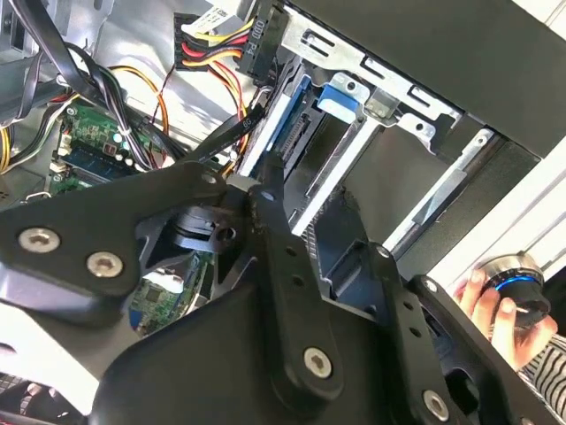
Compared with the spot at x=126, y=179, the spot at x=235, y=38 is farther from the lens by 3.5 centimetres.
The spot at x=296, y=83 sits 15.7 centimetres from the camera.
From the spot at x=422, y=174 to the spot at x=126, y=179 it is 16.5 centimetres.
